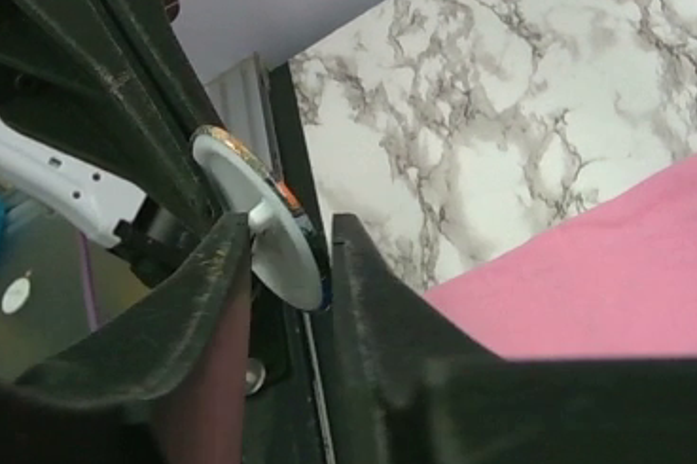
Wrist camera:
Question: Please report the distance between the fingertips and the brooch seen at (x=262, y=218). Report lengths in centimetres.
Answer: 1.2cm.

